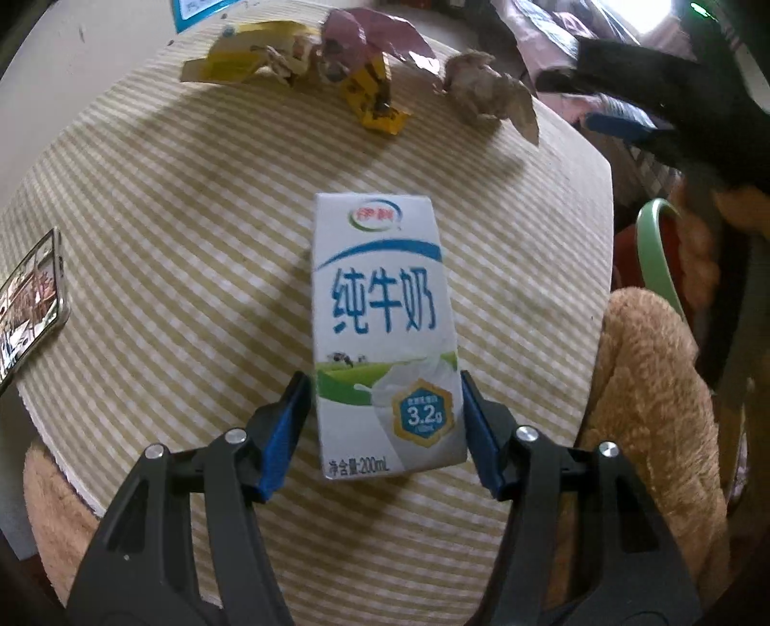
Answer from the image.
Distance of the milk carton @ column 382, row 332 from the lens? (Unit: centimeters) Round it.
10 cm
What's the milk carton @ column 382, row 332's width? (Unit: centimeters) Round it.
5 cm
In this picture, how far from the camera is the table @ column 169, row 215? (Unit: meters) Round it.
0.13 m
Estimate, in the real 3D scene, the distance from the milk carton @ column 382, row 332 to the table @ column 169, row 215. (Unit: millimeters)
141 mm
